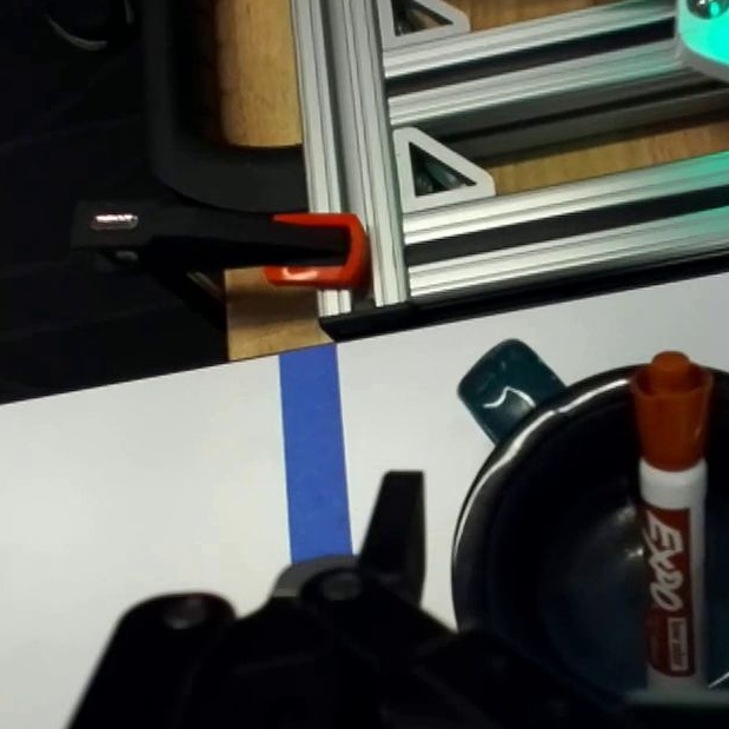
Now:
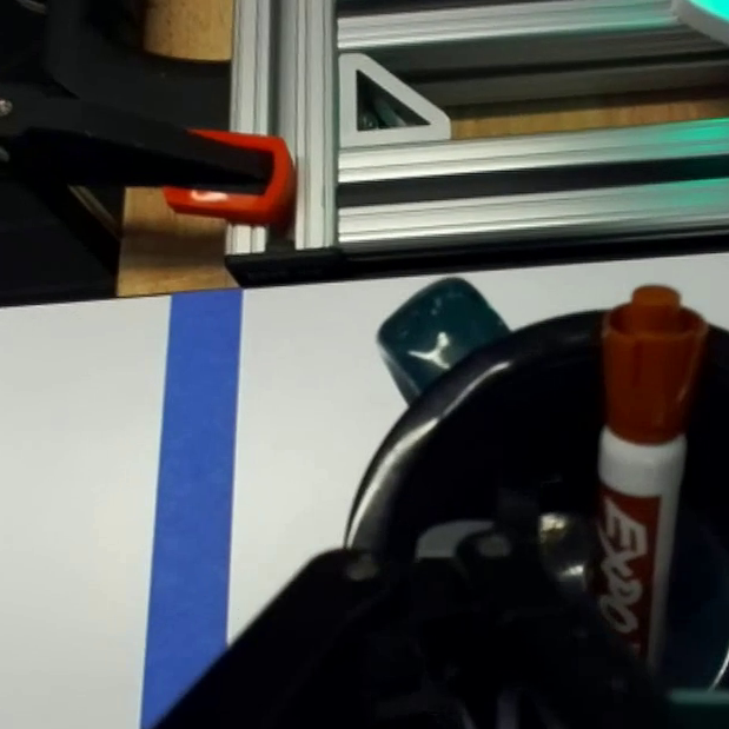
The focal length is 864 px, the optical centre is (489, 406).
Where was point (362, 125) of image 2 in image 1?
[418, 189]
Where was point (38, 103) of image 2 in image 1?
[158, 214]
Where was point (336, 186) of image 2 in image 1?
[403, 248]
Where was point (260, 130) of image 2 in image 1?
[335, 205]
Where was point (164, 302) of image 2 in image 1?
[272, 361]
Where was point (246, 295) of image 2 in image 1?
[340, 348]
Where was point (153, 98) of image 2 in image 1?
[242, 186]
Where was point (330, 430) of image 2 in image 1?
[422, 456]
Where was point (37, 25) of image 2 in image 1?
[85, 61]
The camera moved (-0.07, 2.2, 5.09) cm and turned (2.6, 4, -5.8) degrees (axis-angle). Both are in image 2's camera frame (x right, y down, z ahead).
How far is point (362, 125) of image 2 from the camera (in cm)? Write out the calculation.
Match in image 1: (418, 189)
Lens distortion: small
Corrected for the turn = (418, 189) rotated by (-2.6, -4, 5.8) degrees = (378, 220)
Disparity in y = 220 - 125 = 95 px
Pixels from centre = 220 - 406 = -186 px
Depth = (focal length · move down - pixels from centre · move ahead) / disparity = (864 · 2.2 - (-186) · 5.09) / 95 = (1900.8 - (-946.74)) / 95 = 2847.54 / 95 = 30.0 cm
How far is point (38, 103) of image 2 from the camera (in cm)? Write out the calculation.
Match in image 1: (158, 214)
Lens distortion: small
Corrected for the turn = (158, 214) rotated by (-2.6, -4, 5.8) degrees = (110, 214)
Disparity in y = 214 - 103 = 111 px
Pixels from centre = 214 - 406 = -192 px
Depth = (focal length · move down - pixels from centre · move ahead) / disparity = (864 · 2.2 - (-192) · 5.09) / 111 = (1900.8 - (-977.28)) / 111 = 2878.08 / 111 = 25.9 cm
